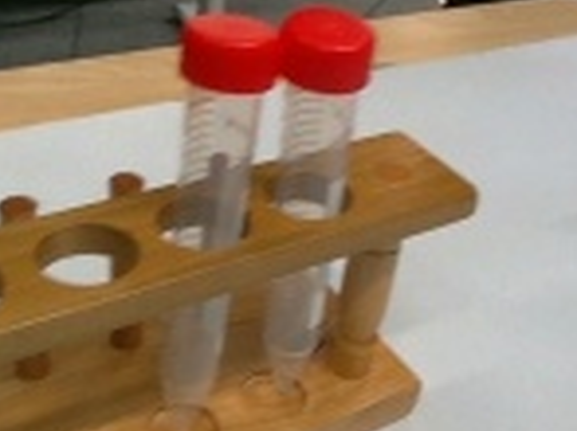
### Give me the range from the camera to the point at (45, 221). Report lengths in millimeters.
193 millimeters

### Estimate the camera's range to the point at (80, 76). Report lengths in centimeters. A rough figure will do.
48 centimeters

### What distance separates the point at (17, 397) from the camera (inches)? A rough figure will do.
9 inches

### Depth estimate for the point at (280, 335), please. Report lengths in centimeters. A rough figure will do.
24 centimeters

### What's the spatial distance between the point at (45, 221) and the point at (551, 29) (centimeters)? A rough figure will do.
51 centimeters

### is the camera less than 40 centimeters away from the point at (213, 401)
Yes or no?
yes

